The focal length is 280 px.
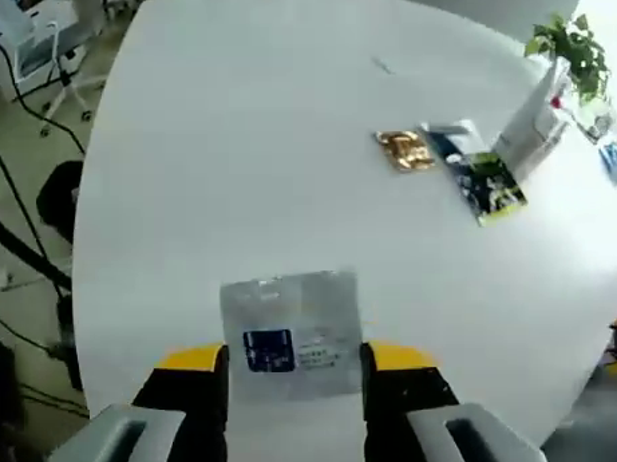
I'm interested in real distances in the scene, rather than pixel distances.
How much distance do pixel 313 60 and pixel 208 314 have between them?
0.378 m

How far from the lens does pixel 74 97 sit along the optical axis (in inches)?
48.51

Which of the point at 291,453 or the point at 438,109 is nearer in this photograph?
the point at 291,453

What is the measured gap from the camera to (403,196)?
0.273 m

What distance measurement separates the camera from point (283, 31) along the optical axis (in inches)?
16.75

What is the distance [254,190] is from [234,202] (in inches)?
0.86

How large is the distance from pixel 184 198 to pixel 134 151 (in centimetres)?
9.2

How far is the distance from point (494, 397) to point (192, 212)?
0.323m

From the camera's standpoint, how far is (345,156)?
0.938ft

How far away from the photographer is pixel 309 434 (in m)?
0.163

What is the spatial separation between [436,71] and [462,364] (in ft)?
1.631

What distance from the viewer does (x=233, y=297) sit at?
0.421 feet

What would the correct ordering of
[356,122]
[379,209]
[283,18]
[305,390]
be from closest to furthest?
[305,390] < [379,209] < [356,122] < [283,18]

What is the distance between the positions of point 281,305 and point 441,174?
0.840 ft

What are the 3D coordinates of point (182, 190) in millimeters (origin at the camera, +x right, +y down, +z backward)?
(-114, -36, -238)

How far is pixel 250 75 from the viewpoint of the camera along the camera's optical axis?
1.105 ft

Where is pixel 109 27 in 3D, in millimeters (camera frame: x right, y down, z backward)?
(-2090, -2117, -1832)

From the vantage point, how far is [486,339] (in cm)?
21.2

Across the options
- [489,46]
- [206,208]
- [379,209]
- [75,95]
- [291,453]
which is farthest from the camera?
[75,95]

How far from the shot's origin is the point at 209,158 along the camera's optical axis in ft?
0.850

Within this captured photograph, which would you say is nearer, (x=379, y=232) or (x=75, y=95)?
(x=379, y=232)

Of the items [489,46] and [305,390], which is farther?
[489,46]

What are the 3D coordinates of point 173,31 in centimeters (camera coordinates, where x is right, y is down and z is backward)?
(-25.8, -38.1, -40.0)
